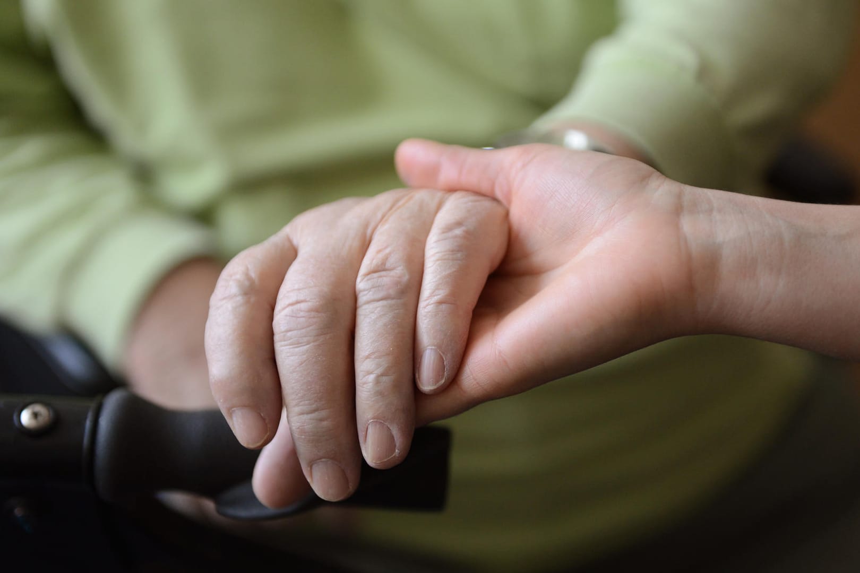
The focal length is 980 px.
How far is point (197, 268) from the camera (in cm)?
52.1
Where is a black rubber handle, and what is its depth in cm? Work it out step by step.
Location: (230, 467)
Edge pixels: (95, 446), (446, 485)
Size in the image = √((446 - 95)² + (485 - 446)²) = 353 px
Physical size ≈ 13.5 cm
Depth = focal length × physical size / size in the image = 980 × 13.5 / 353 = 37.5 cm
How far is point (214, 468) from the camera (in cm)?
37.6
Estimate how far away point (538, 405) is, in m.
0.55
